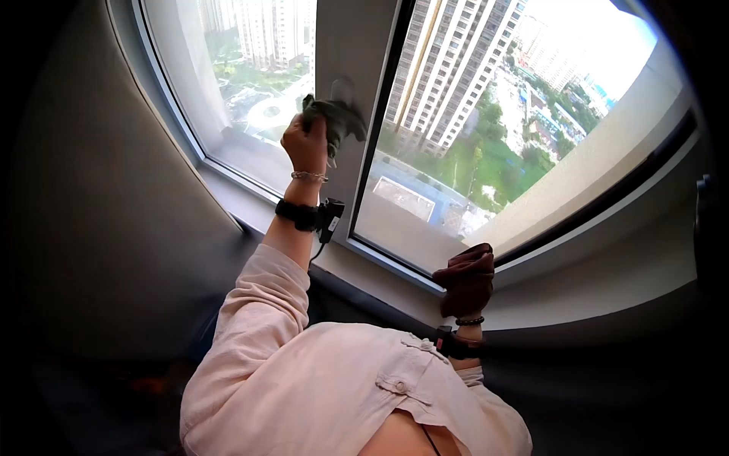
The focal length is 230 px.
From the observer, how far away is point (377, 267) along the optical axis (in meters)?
0.829

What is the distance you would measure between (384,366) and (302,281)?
167mm

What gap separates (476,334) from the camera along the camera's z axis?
361mm

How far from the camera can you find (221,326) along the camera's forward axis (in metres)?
0.252

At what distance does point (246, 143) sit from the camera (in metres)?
1.002

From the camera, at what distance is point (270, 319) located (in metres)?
0.241

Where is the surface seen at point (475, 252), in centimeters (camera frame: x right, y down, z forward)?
(23.1, 3.2, 41.7)

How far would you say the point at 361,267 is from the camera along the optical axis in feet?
2.754

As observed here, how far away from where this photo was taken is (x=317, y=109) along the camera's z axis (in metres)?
0.287

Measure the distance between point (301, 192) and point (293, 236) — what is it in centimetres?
6.2

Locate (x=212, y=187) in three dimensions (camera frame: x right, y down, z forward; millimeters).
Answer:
(-646, -218, 872)

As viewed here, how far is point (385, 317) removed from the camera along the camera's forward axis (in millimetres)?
1081

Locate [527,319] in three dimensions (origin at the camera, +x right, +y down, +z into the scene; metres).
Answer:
(0.465, 0.228, 0.482)

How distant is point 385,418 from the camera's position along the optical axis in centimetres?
17.1
